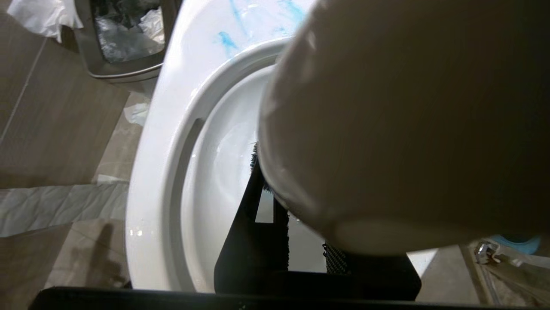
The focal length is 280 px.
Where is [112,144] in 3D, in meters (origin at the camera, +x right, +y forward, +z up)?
(-0.460, 0.774, 0.033)

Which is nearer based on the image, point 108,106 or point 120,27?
point 120,27

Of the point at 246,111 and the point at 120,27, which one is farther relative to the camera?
the point at 120,27

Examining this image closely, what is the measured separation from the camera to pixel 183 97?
0.32m

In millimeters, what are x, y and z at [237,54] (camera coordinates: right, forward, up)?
(-44, 316, 116)

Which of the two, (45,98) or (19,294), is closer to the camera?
(45,98)

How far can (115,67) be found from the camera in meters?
0.46

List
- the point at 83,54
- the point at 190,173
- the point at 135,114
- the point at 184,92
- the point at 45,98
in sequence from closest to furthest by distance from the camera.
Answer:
the point at 184,92
the point at 190,173
the point at 83,54
the point at 45,98
the point at 135,114

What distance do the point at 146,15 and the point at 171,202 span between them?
1.355 feet

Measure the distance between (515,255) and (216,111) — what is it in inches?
25.72

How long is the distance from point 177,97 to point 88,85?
1.440 feet

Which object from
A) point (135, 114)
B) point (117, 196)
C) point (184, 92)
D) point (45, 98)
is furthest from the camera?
point (135, 114)

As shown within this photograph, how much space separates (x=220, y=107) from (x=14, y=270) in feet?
2.38

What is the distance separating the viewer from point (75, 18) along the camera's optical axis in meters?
0.44

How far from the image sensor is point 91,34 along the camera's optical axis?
1.500ft

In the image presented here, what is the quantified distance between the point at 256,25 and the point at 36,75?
459 millimetres

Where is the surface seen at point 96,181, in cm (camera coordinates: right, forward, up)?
(-50.7, 77.7, -7.1)

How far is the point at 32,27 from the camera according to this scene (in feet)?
1.47

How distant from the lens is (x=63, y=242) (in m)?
0.78

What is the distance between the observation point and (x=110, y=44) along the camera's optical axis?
1.560 ft

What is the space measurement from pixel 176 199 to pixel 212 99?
13.6cm

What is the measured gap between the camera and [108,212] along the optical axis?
65.8 cm

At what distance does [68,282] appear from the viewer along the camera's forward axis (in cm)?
77.8
